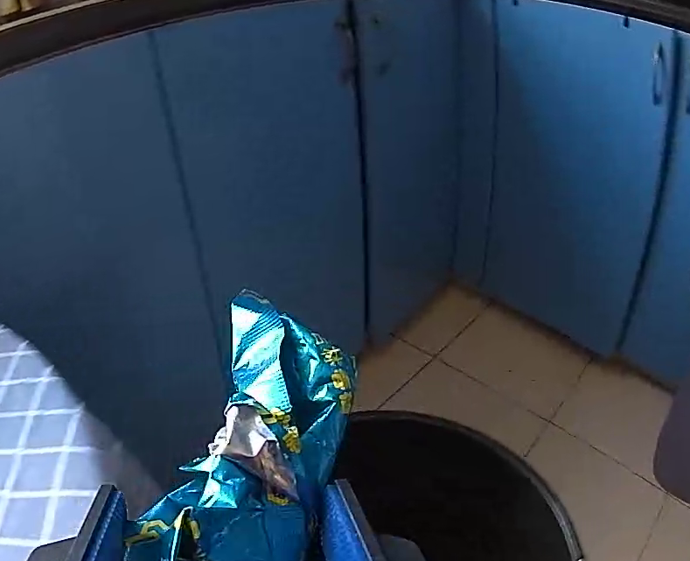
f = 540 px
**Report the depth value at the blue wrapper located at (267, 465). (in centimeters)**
11.2

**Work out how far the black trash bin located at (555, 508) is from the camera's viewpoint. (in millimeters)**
277

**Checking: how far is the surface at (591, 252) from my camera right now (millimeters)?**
1070

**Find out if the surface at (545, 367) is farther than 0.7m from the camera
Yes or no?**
yes

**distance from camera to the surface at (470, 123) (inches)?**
45.0

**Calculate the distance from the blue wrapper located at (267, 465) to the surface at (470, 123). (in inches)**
45.0

